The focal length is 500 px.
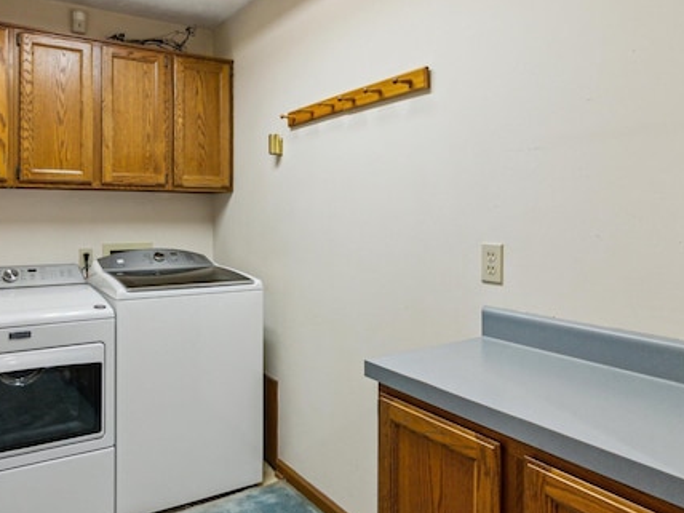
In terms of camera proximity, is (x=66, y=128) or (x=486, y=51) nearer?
(x=486, y=51)

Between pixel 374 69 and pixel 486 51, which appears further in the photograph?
pixel 374 69

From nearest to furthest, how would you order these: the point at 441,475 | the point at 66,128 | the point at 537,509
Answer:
the point at 537,509, the point at 441,475, the point at 66,128

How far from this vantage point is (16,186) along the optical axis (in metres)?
2.27

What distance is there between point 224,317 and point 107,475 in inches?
31.6

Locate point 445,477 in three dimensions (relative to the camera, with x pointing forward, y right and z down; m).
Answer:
(1.13, 0.21, 0.46)

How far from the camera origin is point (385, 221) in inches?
75.4

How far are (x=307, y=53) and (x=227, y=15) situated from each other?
0.92 meters

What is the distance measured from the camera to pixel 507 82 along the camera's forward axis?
4.90 feet

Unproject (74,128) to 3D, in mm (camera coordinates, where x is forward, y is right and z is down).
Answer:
(2384, -1358, -647)

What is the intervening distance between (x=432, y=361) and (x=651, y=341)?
478mm

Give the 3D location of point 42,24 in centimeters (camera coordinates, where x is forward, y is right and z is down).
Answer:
(249, -162, -125)

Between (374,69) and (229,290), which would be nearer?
(374,69)

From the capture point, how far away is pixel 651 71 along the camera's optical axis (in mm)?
1210

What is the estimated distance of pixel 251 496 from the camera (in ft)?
7.81

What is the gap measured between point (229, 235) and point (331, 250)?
40.8 inches

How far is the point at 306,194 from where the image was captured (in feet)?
7.62

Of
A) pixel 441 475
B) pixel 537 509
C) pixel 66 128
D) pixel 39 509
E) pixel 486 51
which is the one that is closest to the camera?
pixel 537 509

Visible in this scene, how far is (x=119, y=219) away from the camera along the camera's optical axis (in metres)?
2.82

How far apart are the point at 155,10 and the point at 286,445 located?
2479 millimetres

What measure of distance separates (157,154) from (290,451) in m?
1.68

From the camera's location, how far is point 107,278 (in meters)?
2.28

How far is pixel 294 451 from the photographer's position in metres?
2.48
